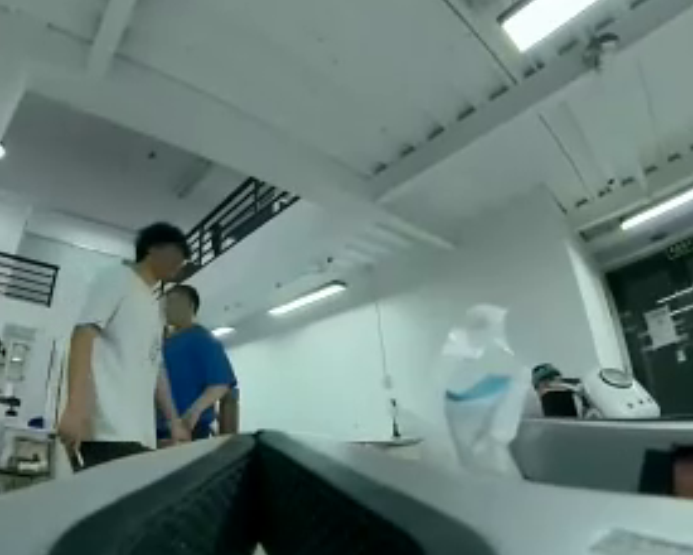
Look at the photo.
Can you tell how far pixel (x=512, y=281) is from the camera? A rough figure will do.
The depth is 3.3 metres.
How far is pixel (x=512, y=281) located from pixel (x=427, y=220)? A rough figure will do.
My estimate is 0.9 metres.
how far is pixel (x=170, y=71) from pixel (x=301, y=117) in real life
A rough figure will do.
Estimated: 0.8 metres.
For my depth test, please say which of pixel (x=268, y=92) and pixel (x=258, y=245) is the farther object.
Farther: pixel (x=258, y=245)
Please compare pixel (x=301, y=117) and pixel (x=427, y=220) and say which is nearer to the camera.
Pixel (x=301, y=117), by the look of it.
